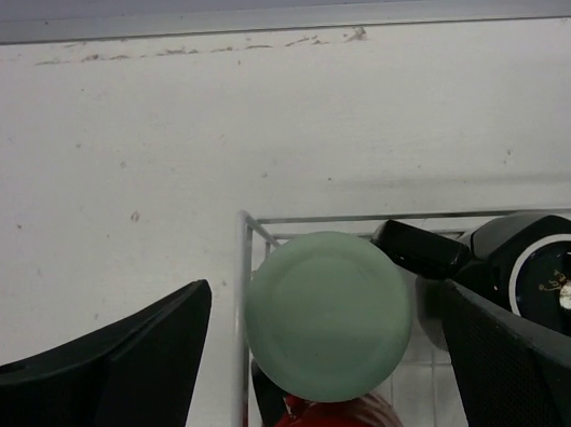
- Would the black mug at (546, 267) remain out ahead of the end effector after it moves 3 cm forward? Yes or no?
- No.
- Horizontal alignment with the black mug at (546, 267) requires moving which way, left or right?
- It's right for the black mug at (546, 267).
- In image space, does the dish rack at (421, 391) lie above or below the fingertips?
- In the 2D image, the dish rack at (421, 391) is below the fingertips.
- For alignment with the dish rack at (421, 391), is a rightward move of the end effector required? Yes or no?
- Yes.
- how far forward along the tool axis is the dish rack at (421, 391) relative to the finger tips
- About 2.6 cm along the axis.
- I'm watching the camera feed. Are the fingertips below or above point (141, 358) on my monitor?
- The fingertips appear above point (141, 358) in the photo.
